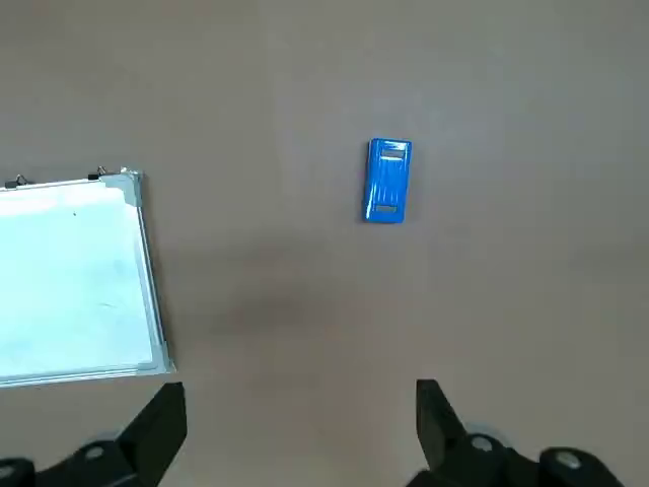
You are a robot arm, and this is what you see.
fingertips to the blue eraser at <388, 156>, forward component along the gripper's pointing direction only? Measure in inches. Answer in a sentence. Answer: In the pointing direction, the distance still to close between the jaws and the blue eraser at <388, 156> is 14.7in.
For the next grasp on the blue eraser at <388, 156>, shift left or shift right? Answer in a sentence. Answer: With respect to the fingers, the blue eraser at <388, 156> is located on the right.
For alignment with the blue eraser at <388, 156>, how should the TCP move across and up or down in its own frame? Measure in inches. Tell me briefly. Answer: Move 3.5in to the right and 5.0in up.
